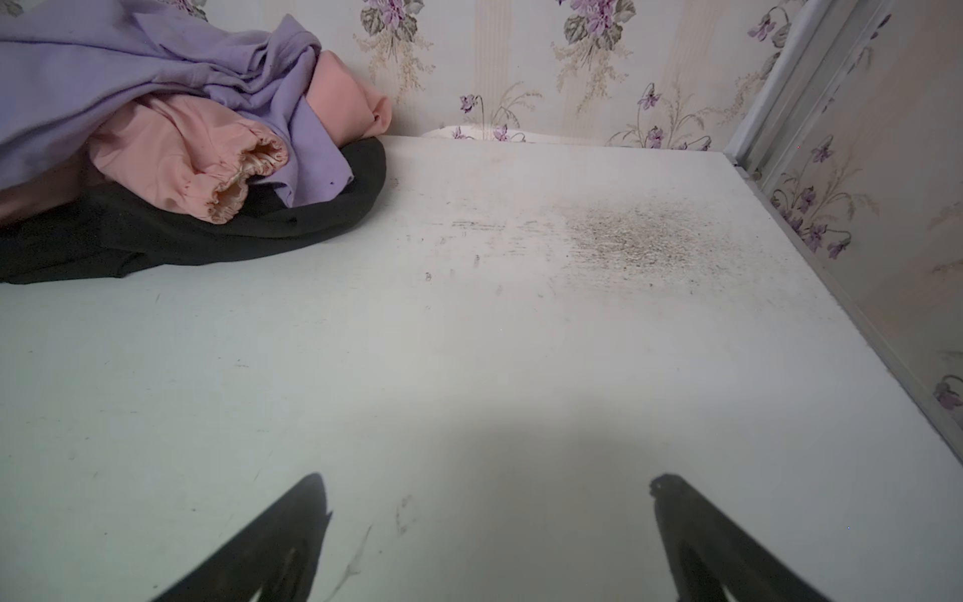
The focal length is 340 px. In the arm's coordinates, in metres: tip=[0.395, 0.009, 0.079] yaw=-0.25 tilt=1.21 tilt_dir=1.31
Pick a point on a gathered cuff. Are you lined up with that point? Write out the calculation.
Gathered cuff: pixel (245, 172)
Where the gripper would land if it went straight down: (483, 542)
Offset right in the picture ≈ -0.167 m
Offset up in the picture ≈ 0.197 m
Picture right, in the arm's axes = (cos(yaw), sin(yaw)) = (cos(-0.25), sin(-0.25)) = (0.969, -0.247)
Picture up, in the arm's axes = (-sin(yaw), cos(yaw)) = (0.247, 0.969)
Move = offset right · picture right + offset up · picture up = -0.167 · (0.969, -0.247) + 0.197 · (0.247, 0.969) = (-0.113, 0.232) m
Goal = tip + move = (0.395, 0.009) + (-0.113, 0.232) = (0.282, 0.241) m
Length of the move = √((-0.113)² + 0.232²) = 0.258 m
Lined up (within 0.02 m)? 0.258 ≥ 0.02, so no
